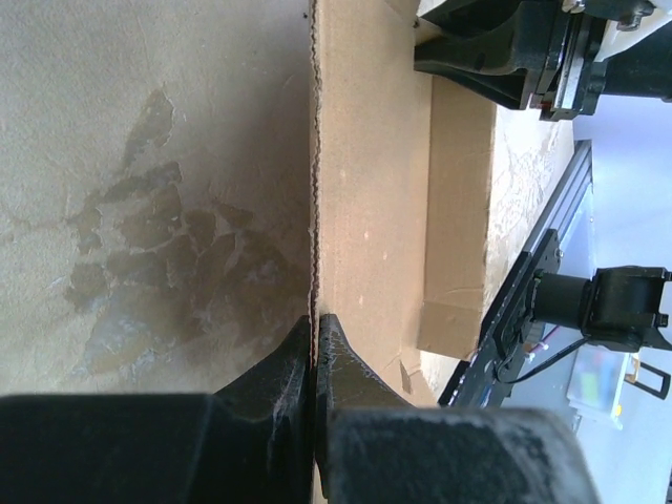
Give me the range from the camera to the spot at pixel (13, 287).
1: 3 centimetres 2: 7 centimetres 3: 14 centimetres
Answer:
3
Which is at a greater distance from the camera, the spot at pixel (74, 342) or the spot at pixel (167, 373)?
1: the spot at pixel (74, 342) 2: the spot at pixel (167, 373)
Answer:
2
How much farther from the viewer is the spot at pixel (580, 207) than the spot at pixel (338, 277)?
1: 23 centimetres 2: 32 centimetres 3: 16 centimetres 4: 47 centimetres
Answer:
4
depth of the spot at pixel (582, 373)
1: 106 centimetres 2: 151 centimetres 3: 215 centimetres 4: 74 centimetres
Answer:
4
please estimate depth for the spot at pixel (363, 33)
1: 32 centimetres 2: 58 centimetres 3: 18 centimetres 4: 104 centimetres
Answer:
3
